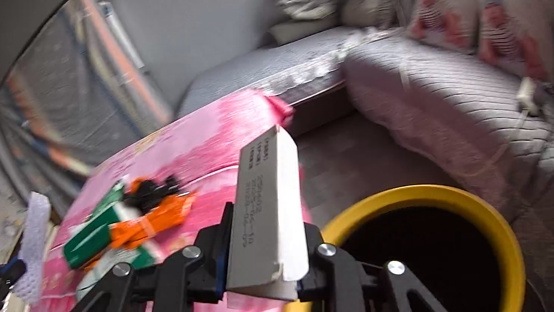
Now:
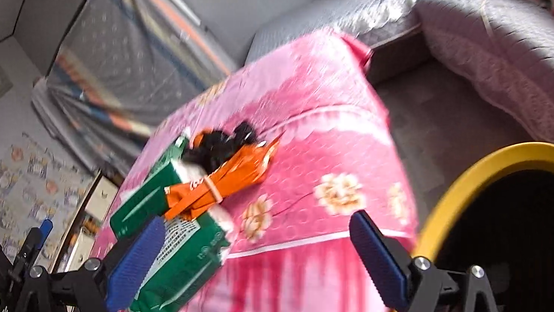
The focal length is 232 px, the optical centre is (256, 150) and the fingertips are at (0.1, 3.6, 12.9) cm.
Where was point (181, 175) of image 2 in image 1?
[122, 214]
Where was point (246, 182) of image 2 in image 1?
[172, 222]
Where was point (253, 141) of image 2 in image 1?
[179, 190]
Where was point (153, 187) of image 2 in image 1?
[99, 224]
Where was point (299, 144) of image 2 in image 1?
[214, 195]
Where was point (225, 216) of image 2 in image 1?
[156, 247]
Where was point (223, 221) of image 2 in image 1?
[155, 250]
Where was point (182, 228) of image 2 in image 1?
[123, 255]
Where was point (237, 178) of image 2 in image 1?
[165, 219]
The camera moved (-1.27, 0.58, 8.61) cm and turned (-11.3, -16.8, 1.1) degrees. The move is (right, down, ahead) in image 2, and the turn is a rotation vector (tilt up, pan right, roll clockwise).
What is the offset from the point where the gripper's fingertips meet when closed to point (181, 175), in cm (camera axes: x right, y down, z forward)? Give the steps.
In image 1: (122, 214)
Lens distortion: too large to triangulate
Depth ≈ 28.2 cm
Right of the camera ≈ -9.5 cm
Down from the camera ≈ 3.1 cm
Offset = (right, down, depth) − fingertips = (-9.5, 3.1, 28.2) − (0.1, 3.6, 12.9) = (-9.6, -0.5, 15.3) cm
Between the fingers? no
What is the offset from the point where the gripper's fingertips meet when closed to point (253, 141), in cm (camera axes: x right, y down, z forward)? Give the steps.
In image 1: (179, 190)
Lens distortion: small
Without the rotation = (179, 190) rotated by (11.3, 16.8, -1.1) degrees = (251, 143)
Parallax in x = 251 − 253 = -2 px, too small to triangulate
Depth ≈ 31.7 cm
Right of the camera = (x − centre x) × depth ÷ focal length = (253 − 256) × 31.7 ÷ 232 = -0.4 cm
Down from the camera = (y − centre y) × depth ÷ focal length = (141 − 150) × 31.7 ÷ 232 = -1.2 cm
Offset = (right, down, depth) − fingertips = (-0.4, -1.2, 31.7) − (0.1, 3.6, 12.9) = (-0.5, -4.8, 18.8) cm
Between the fingers? no
